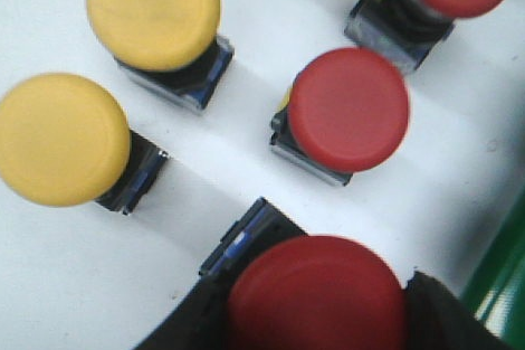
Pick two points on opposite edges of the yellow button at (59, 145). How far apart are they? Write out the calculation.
Real size ≈ 3.7 cm
Opposite edges: (59, 74), (59, 205)
Apparent size = 205 - 74 = 131 px
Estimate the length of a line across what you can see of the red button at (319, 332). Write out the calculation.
Real size ≈ 3.7 cm
Opposite edges: (228, 332), (404, 332)
Apparent size = 404 - 228 = 176 px
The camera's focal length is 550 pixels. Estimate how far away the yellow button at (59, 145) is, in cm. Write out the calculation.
Distance from the camera = focal length × real size / apparent size = 550 × 3.7 / 131 = 15.5 cm
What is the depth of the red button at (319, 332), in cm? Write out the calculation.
Distance from the camera = focal length × real size / apparent size = 550 × 3.7 / 176 = 11.6 cm
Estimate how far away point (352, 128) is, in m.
0.168
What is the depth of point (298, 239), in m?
0.119
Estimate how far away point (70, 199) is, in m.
0.158
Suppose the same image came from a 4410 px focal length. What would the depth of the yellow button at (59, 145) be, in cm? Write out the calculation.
Distance from the camera = focal length × real size / apparent size = 4410 × 3.7 / 131 = 124.6 cm
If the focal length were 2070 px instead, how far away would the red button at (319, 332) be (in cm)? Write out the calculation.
Distance from the camera = focal length × real size / apparent size = 2070 × 3.7 / 176 = 43.5 cm
